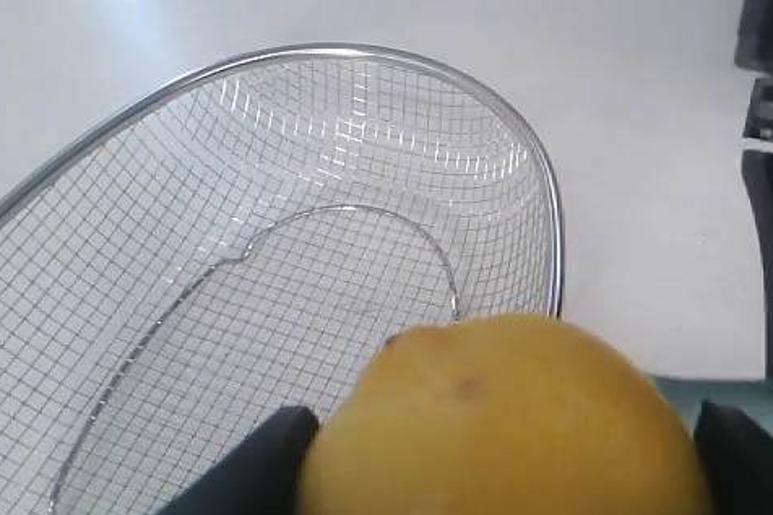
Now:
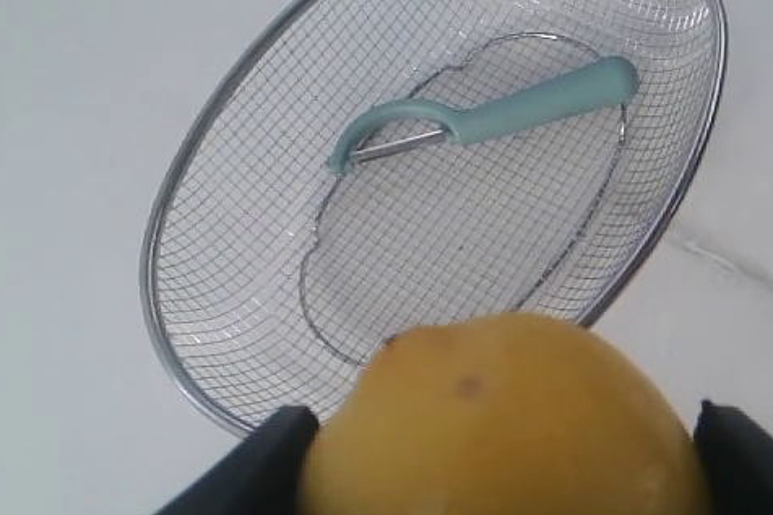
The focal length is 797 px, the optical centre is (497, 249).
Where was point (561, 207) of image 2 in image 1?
hidden
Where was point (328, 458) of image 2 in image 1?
on the gripper
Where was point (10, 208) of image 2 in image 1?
out of view
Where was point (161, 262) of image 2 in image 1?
out of view
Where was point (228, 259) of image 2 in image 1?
out of view
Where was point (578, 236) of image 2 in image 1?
hidden
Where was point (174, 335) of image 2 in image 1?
out of view
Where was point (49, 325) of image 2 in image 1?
out of view
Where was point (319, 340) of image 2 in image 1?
out of view
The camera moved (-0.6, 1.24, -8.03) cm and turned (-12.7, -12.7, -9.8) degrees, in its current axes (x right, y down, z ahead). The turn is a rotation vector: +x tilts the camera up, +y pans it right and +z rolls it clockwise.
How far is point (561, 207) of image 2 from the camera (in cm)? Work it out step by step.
In image 1: hidden, so can't triangulate
Depth ≈ 39.8 cm
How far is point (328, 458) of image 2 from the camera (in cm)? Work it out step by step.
In image 1: it moves with the camera, so can't triangulate
Depth ≈ 9.9 cm
